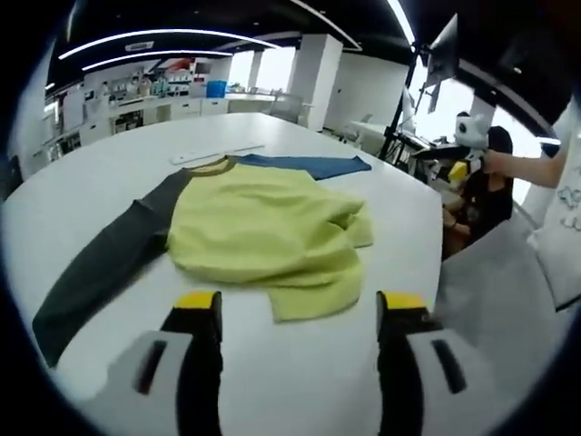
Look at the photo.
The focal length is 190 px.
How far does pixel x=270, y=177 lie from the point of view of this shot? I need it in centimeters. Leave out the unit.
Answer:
40.5
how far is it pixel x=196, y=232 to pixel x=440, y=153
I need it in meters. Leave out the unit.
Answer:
0.510
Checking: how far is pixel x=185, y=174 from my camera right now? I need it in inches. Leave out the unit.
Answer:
13.6
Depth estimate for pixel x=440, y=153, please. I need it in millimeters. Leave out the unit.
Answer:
339
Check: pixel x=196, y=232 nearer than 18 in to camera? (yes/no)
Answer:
yes
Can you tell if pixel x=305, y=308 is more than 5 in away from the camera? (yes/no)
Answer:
yes
